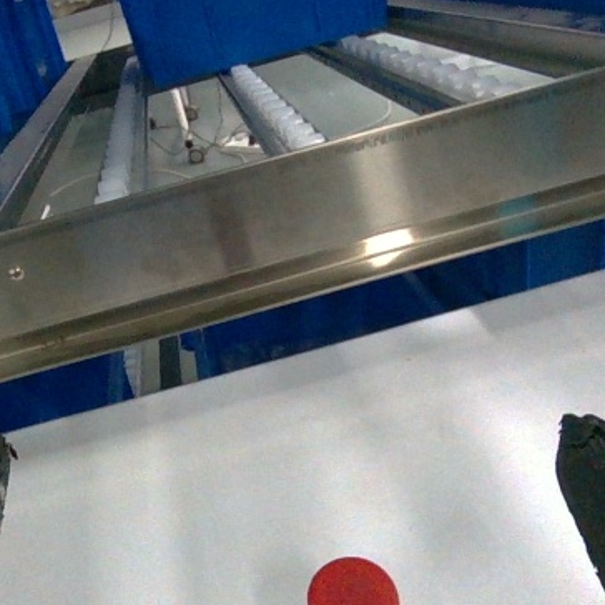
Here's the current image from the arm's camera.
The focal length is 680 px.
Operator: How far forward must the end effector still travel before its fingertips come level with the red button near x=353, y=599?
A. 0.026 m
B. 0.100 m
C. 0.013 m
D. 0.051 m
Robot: B
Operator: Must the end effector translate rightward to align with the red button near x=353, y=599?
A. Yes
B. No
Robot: A
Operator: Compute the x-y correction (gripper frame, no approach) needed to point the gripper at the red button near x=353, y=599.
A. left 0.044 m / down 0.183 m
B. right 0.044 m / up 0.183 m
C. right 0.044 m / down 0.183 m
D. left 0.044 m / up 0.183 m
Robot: C
